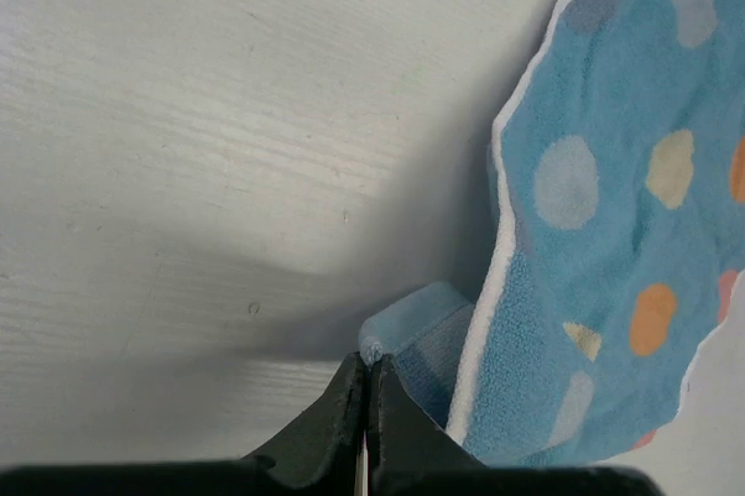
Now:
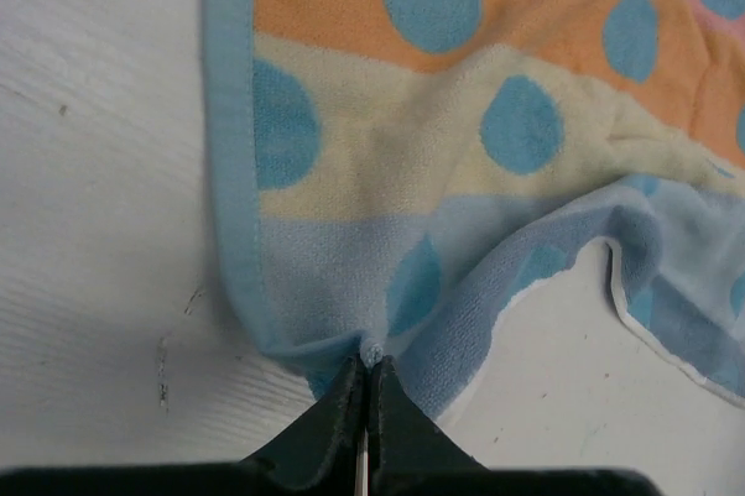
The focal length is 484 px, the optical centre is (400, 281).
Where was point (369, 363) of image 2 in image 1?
on the gripper
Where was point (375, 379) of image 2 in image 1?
on the gripper
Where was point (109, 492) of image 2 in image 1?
on the gripper
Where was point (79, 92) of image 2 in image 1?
out of view
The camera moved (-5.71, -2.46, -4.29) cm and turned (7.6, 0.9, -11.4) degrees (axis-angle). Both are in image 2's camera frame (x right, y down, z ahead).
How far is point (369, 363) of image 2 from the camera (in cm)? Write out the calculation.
Same point in image 1: it moves with the camera, so can't triangulate
Depth ≈ 13.4 cm
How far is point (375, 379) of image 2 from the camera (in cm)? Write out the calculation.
Same point in image 1: it moves with the camera, so can't triangulate
Depth ≈ 11.9 cm
